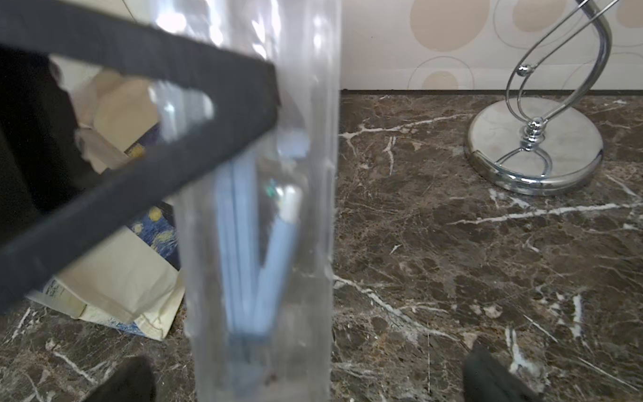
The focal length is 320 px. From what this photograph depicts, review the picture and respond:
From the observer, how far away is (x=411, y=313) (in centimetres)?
33.6

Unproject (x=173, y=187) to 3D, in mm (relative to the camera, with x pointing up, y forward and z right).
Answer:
(3, 68, -33)

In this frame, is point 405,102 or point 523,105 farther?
point 405,102

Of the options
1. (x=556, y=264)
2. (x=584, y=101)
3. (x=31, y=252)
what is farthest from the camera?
(x=584, y=101)

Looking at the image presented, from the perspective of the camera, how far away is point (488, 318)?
1.053ft

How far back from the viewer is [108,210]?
0.205 feet

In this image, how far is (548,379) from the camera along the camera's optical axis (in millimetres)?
287

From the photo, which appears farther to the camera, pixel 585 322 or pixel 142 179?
pixel 585 322

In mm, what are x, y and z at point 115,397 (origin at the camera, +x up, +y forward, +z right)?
(-46, 78, -51)

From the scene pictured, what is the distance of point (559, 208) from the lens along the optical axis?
14.51 inches

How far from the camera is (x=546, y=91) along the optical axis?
0.487 metres

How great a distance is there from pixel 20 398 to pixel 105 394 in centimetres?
44.8

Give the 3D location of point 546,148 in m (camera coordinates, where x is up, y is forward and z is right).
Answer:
(0.059, 0.390, 0.267)

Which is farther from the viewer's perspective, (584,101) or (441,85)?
(441,85)

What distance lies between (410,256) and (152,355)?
1.028ft

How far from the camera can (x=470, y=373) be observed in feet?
0.307

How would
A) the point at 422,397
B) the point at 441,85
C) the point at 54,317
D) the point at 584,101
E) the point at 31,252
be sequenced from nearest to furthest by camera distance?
the point at 31,252 → the point at 422,397 → the point at 54,317 → the point at 584,101 → the point at 441,85

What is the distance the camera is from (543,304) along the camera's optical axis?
0.319 metres

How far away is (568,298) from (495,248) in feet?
0.238

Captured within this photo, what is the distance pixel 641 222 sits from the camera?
1.129ft

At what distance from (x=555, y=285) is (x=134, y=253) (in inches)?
16.27

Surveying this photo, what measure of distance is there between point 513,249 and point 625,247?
100 millimetres
